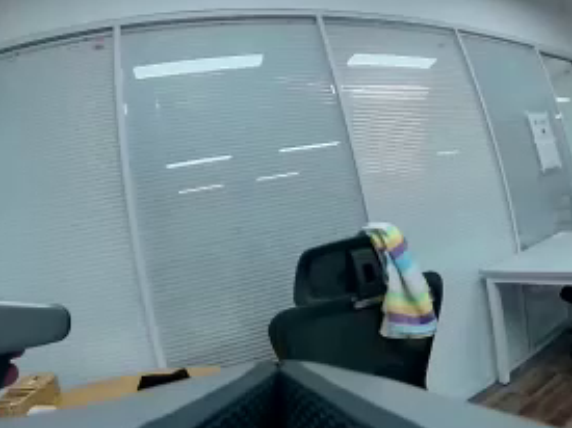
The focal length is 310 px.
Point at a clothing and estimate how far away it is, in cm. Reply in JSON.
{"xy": [404, 279], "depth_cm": 69.1}
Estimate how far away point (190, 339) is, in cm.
122.9
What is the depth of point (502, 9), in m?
2.125
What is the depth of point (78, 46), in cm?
126.6
